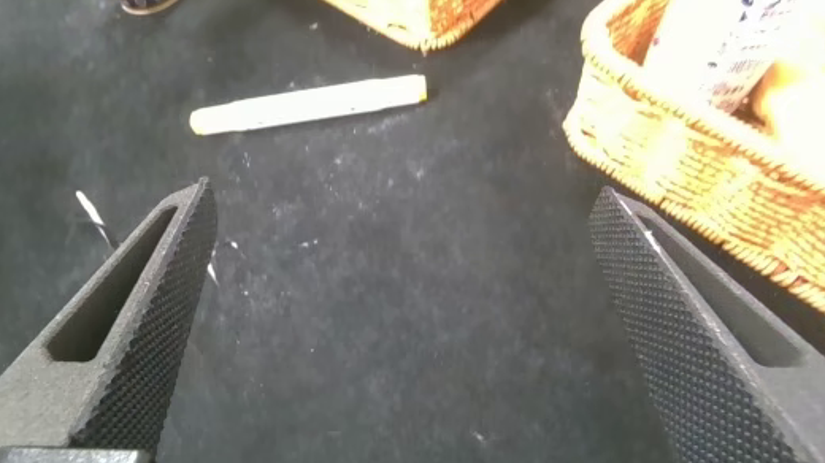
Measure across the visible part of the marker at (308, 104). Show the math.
Actual size ~ 15.6 cm
Endpoints: (189, 123), (427, 87)
Size in pixels = sqrt((427 - 189)**2 + (123 - 87)**2) = 241 px
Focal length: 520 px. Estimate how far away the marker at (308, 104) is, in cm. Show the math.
Distance = focal length * actual size / size in pixels = 520 * 15.6 / 241 = 33.7 cm
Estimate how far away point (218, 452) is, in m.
0.241
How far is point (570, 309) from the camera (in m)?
0.240
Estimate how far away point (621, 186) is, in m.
0.267
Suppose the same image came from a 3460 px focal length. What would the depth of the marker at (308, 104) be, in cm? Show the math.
Distance = focal length * actual size / size in pixels = 3460 * 15.6 / 241 = 224.0 cm
